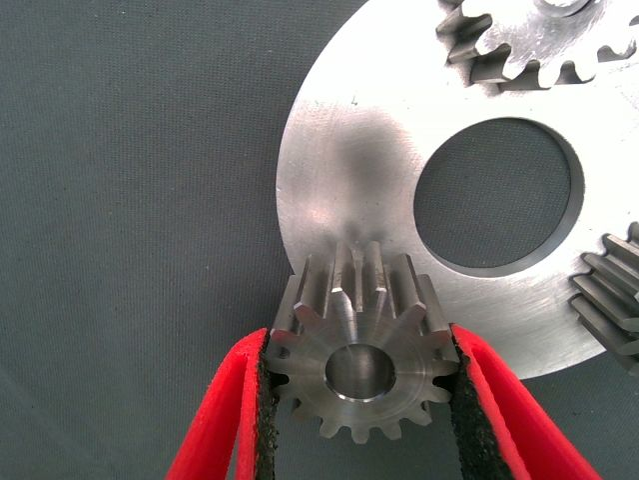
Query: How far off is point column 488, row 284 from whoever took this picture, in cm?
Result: 12.4
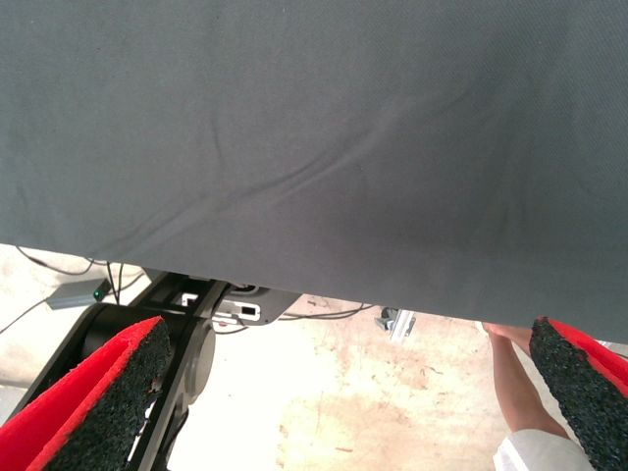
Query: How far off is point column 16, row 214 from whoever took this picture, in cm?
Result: 23.0
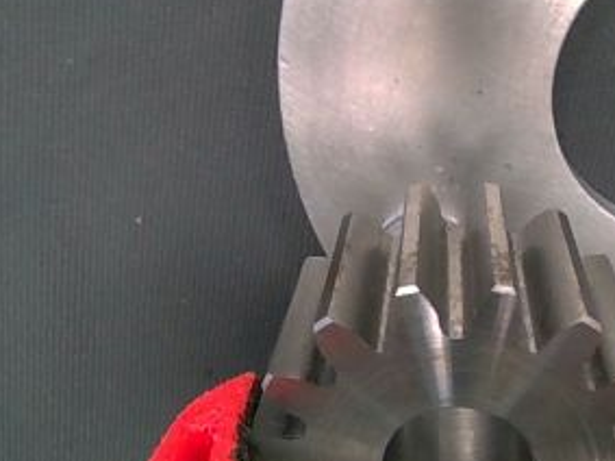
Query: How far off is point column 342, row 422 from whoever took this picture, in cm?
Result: 8.4
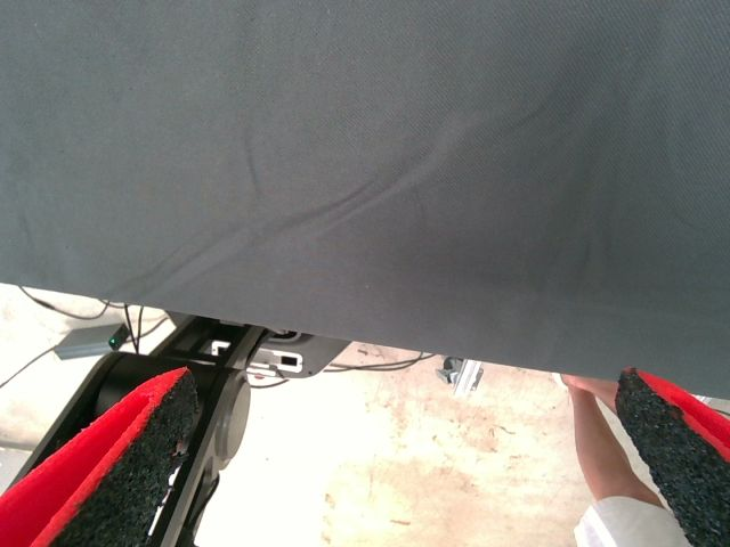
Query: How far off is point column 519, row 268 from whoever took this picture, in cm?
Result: 22.2
